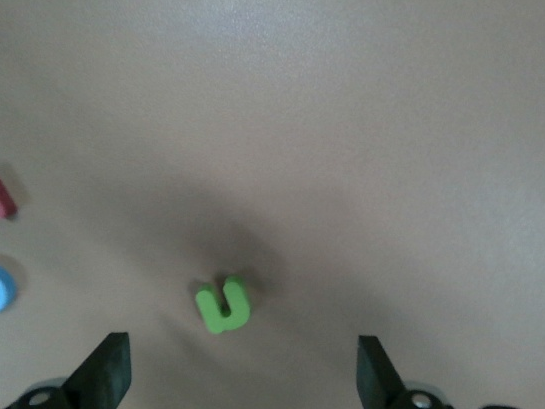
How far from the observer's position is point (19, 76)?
0.578 ft

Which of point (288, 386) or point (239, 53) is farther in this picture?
point (288, 386)

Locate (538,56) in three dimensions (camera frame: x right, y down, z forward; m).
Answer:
(0.120, -0.067, 0.173)

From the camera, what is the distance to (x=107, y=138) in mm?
182

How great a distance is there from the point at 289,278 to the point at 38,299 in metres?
0.13

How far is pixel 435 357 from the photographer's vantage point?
0.20m

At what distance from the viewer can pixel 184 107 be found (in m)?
0.18

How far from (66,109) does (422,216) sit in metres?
0.18

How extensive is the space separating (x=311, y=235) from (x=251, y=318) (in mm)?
54

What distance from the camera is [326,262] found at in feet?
0.63

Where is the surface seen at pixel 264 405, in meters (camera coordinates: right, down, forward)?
(-0.004, 0.110, 0.210)

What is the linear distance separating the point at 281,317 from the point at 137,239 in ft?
0.27

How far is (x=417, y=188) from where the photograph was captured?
0.19 m

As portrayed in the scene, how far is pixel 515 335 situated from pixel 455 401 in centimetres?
4.8

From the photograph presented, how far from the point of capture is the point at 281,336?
20.2 centimetres

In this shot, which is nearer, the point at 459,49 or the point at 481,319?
the point at 459,49

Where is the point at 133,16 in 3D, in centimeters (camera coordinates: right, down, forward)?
(-6.2, -8.4, 17.1)

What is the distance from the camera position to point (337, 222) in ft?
0.62

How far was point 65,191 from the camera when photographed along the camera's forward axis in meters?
0.19

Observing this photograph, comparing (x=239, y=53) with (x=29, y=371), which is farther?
(x=29, y=371)

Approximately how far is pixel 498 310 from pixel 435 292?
35 millimetres
